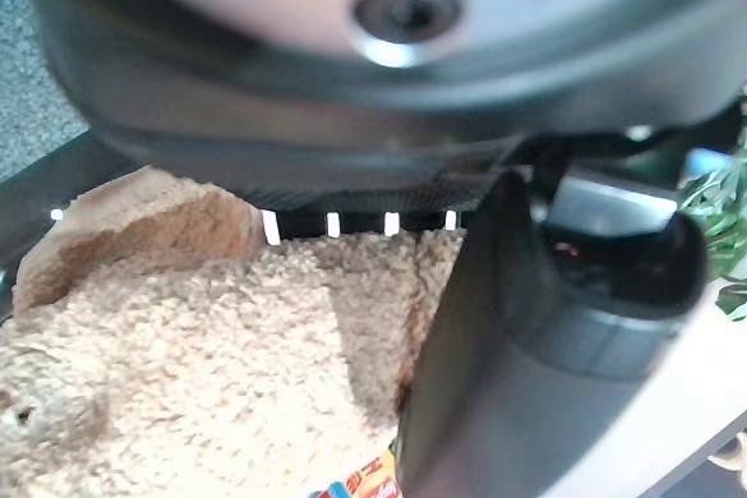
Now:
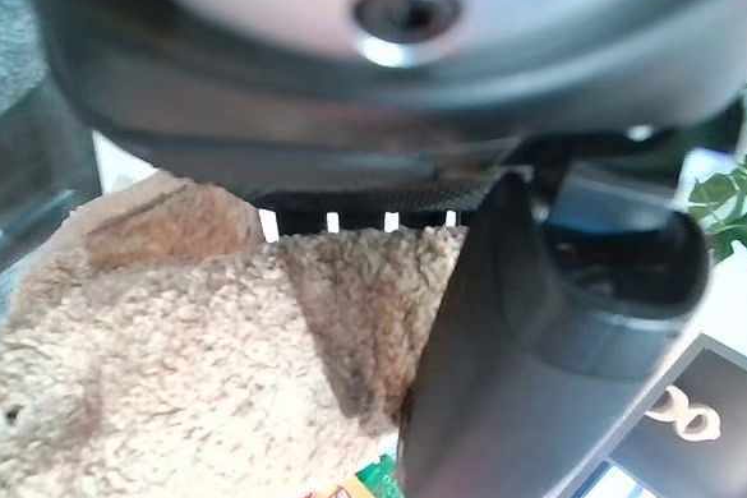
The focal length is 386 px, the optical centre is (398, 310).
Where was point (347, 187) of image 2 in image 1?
on the gripper
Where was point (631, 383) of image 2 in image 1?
on the gripper
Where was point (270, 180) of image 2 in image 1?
on the gripper
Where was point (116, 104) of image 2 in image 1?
on the gripper
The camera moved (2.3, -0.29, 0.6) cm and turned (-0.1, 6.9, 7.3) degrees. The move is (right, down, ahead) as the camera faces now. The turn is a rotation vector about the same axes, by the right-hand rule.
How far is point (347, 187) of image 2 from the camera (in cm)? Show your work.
Match in image 1: it moves with the camera, so can't triangulate
Depth by eye ≈ 7.0 cm
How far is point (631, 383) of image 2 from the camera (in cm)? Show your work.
Match in image 1: it moves with the camera, so can't triangulate
Depth by eye ≈ 6.2 cm
